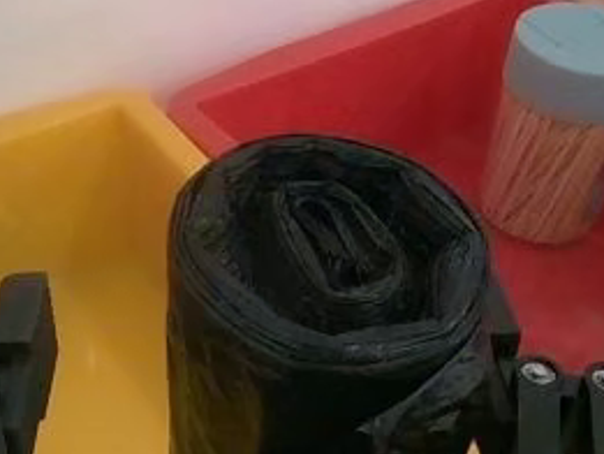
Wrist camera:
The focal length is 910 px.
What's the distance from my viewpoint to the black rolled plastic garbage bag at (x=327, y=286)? 13 centimeters
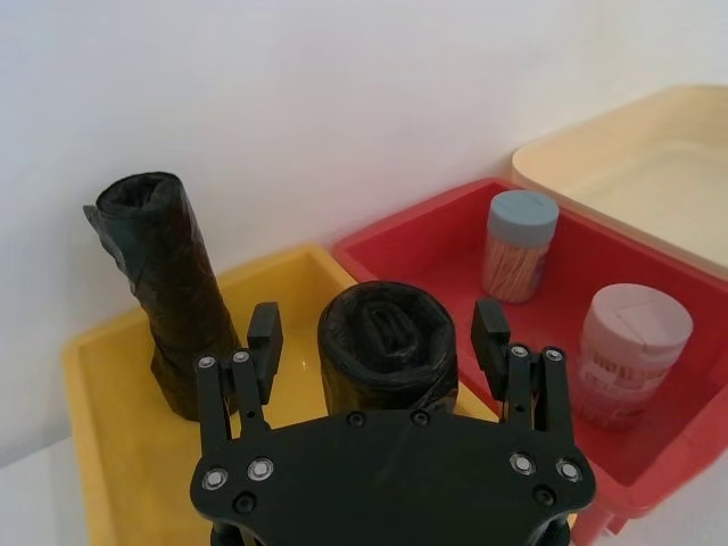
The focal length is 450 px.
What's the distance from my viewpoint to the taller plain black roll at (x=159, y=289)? 24 centimeters
